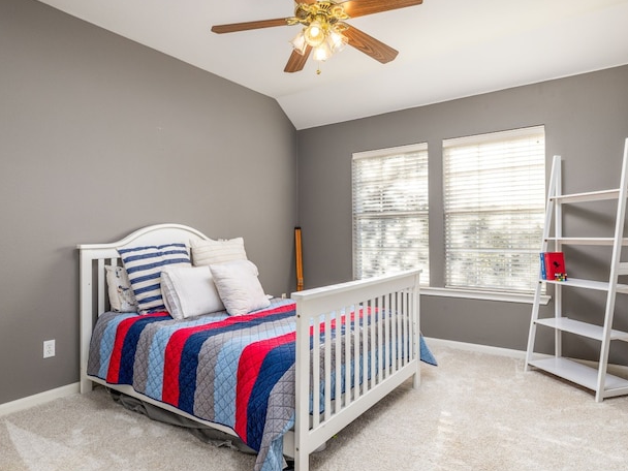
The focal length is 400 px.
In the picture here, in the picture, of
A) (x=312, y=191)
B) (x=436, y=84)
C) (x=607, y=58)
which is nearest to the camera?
(x=607, y=58)

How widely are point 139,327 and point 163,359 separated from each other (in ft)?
1.09

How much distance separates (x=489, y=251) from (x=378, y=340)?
1775 millimetres

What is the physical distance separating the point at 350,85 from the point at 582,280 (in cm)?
257

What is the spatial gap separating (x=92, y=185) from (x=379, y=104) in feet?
8.75

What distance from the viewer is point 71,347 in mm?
2679

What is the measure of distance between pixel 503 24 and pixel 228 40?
1.98 metres

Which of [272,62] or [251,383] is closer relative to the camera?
[251,383]

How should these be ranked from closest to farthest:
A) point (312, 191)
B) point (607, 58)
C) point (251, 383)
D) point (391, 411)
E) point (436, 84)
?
point (251, 383), point (391, 411), point (607, 58), point (436, 84), point (312, 191)

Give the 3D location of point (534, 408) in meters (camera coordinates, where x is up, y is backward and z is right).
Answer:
(-1.05, -2.42, 1.34)

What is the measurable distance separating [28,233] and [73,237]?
266mm

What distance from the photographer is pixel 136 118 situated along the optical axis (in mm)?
3072

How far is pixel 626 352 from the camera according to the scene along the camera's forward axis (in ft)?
9.64

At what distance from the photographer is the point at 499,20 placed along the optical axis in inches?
107

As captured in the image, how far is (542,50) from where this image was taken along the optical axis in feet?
9.79

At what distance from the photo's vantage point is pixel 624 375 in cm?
291

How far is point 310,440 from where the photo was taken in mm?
1710

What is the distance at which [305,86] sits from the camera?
3.97 meters

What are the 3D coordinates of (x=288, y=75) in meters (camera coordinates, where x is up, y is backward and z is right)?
(1.47, -3.68, -0.23)

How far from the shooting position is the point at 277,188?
4.36m

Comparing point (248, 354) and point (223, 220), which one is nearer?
point (248, 354)

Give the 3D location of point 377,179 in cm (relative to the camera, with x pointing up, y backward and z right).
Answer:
(59, -417, 66)

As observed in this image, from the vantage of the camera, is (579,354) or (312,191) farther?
(312,191)
